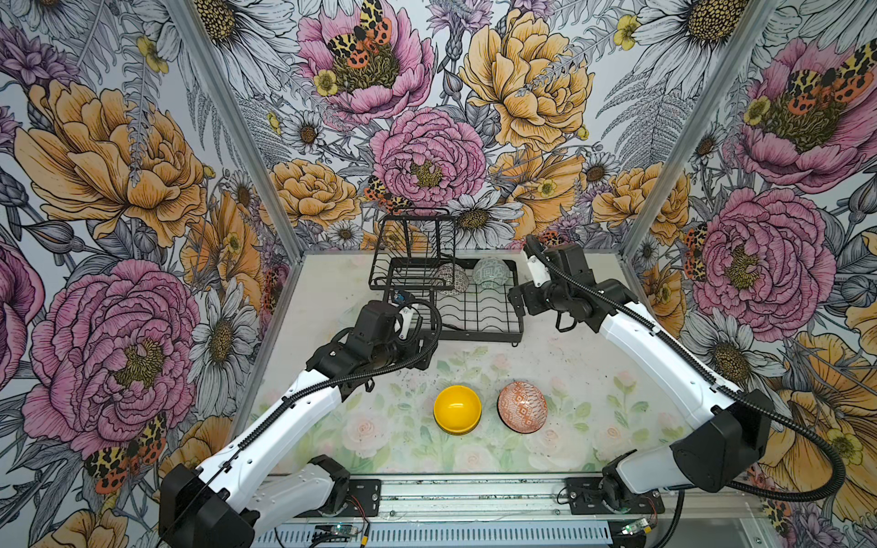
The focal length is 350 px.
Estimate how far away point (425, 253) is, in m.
0.968
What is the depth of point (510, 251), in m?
1.294
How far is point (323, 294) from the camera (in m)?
1.118
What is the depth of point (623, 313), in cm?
52.2
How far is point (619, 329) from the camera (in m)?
0.520
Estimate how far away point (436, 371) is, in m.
0.948
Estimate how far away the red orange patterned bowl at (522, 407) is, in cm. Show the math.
Physical span ≈ 12.4 cm
Edge pixels: (496, 407), (549, 407)
Apparent span = 549 - 496 = 53 px
Depth = focal length * physical span / apparent span = 350 * 12.4 / 53 = 81.9 cm
